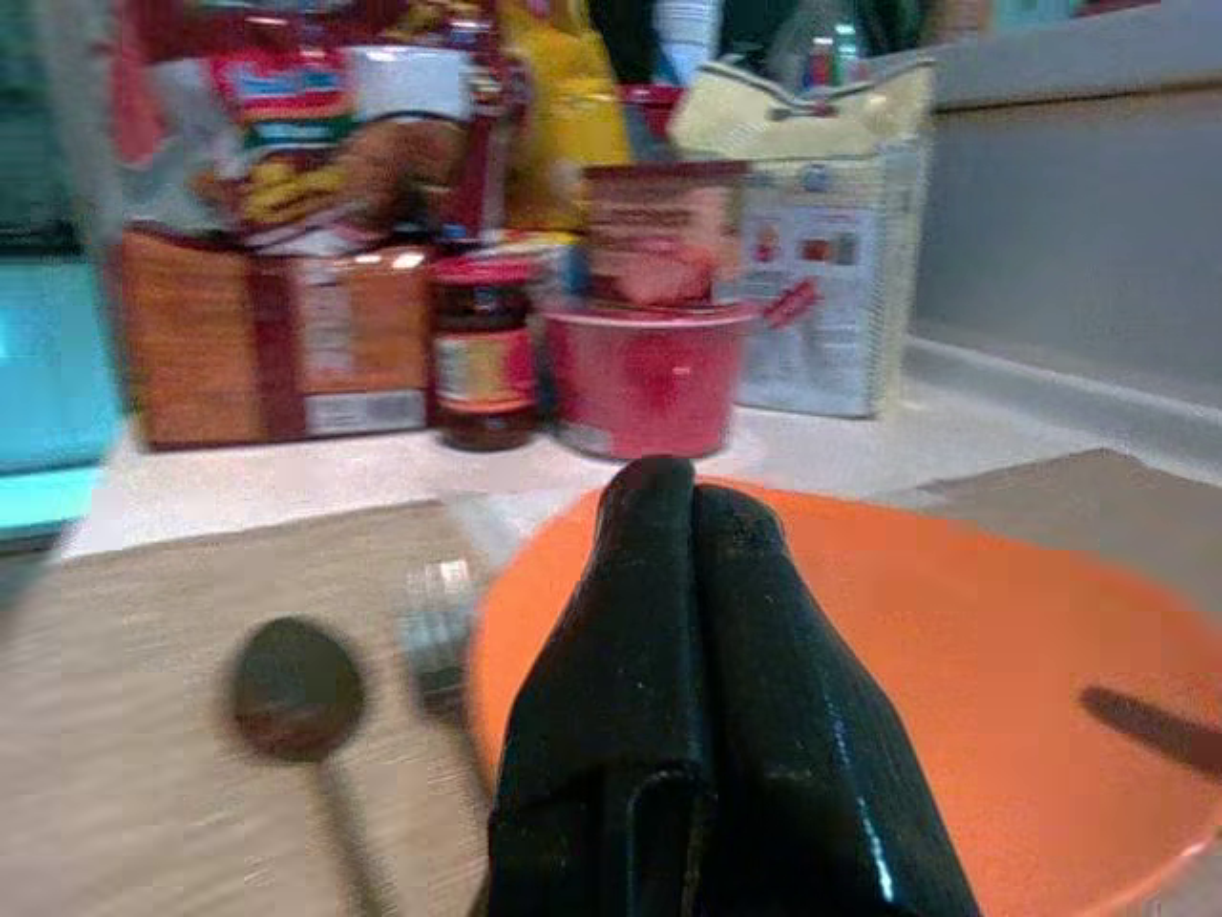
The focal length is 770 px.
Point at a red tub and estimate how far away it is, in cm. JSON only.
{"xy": [646, 383], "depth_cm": 42.4}
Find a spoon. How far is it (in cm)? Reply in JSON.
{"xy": [298, 692], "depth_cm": 23.5}
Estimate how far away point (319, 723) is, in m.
0.225
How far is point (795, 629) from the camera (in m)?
0.067
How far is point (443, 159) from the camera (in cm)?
44.9
